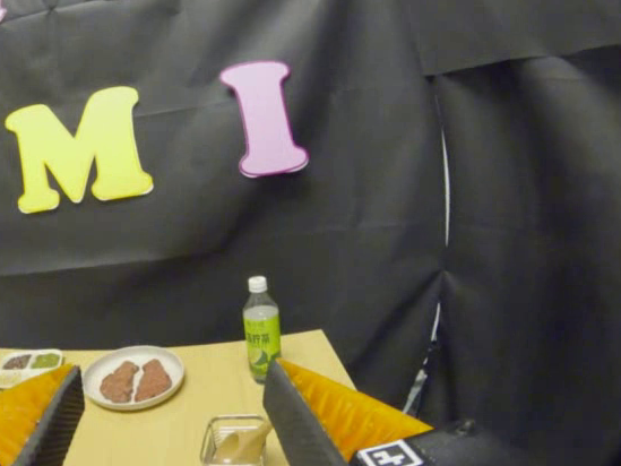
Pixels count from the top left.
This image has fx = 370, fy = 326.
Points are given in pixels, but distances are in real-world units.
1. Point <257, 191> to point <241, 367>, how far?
About 45.1 centimeters.
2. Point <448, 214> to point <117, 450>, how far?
About 96.0 centimeters.
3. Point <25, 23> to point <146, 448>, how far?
About 114.6 centimeters.
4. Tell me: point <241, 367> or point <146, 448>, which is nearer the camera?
Point <146, 448>.
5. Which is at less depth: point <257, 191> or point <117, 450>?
Point <117, 450>.
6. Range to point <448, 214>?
About 96.4 centimeters.
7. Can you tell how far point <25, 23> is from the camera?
About 58.4 centimeters.
